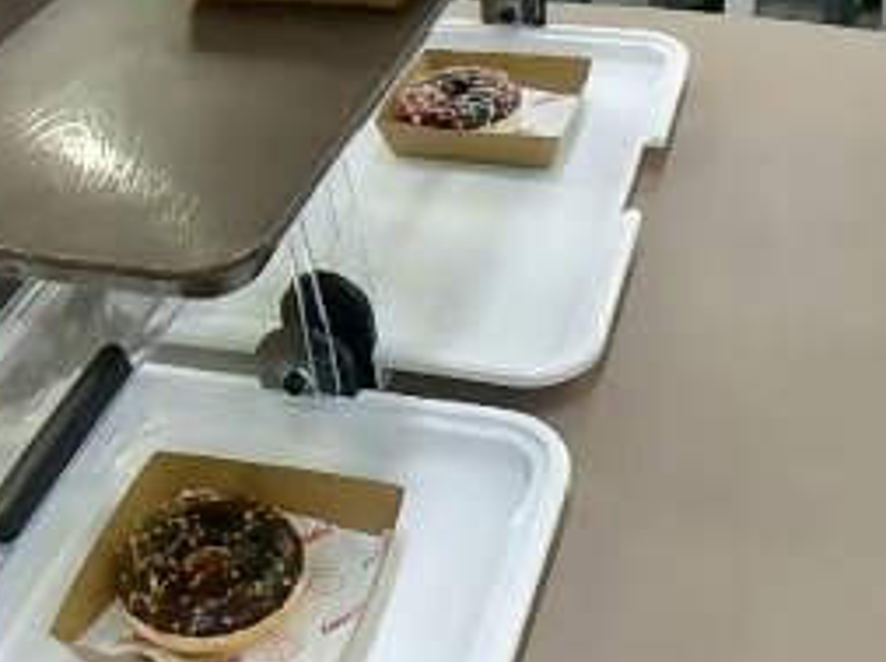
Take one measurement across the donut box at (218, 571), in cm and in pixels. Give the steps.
Physical size ≈ 14.4 cm
Endpoints: (94, 546), (372, 602)
Size in the image = √((372 − 94)² + (602 − 546)²) = 284 px
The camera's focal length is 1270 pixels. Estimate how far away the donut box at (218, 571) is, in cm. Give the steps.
Depth = focal length × physical size / size in the image = 1270 × 14.4 / 284 = 64.4 cm
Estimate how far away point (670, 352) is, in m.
0.785
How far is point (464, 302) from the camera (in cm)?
80.2
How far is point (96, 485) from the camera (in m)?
0.666
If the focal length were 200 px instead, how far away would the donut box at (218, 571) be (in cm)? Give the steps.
Depth = focal length × physical size / size in the image = 200 × 14.4 / 284 = 10.1 cm
